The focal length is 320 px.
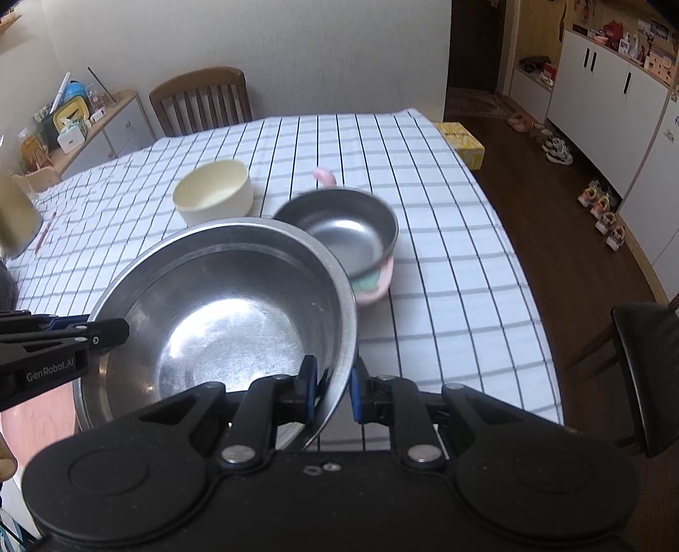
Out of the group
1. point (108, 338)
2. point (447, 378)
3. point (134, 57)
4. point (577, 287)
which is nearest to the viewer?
point (108, 338)

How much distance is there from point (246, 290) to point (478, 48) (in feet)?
10.143

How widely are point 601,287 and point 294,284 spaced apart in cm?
160.8

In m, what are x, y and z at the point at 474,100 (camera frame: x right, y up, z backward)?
(1.240, 1.659, -2.224)

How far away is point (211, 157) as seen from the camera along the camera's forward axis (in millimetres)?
530

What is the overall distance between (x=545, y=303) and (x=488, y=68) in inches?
94.79

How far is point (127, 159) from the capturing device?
588 mm

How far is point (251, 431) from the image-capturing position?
6.4 cm

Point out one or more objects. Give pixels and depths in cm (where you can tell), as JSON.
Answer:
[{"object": "cream bowl", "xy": [214, 195]}, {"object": "smaller steel-lined bowl", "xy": [348, 229], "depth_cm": 33.8}, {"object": "pink handle", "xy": [325, 175], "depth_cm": 33.8}, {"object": "metal vessel", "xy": [17, 221]}]

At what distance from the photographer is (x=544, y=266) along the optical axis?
1207mm

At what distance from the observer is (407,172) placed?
44.9 centimetres

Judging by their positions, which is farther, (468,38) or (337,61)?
(468,38)

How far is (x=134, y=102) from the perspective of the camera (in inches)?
37.22

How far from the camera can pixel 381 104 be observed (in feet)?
3.732

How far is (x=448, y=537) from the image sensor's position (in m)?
0.035

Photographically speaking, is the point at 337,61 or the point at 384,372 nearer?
the point at 384,372

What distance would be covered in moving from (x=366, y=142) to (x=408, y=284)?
30.5cm

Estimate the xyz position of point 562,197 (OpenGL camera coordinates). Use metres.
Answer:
(1.371, 0.550, -1.474)
